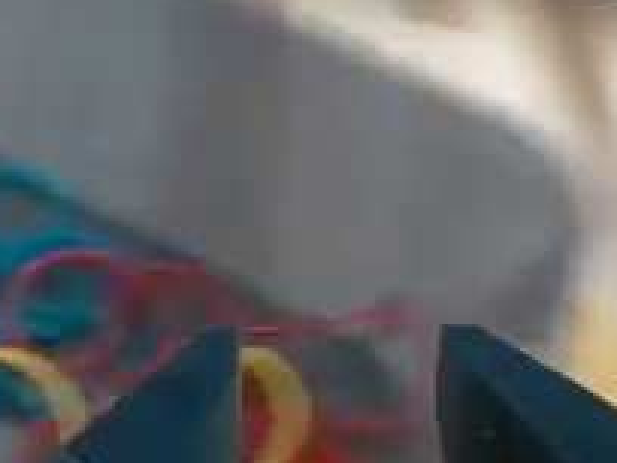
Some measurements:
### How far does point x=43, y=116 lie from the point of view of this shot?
Roughly 26.5 centimeters.

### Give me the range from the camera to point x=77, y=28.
It's 24.8 centimeters away.

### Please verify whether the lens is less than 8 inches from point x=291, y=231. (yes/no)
No.

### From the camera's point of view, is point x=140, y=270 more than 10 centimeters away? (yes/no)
Yes.

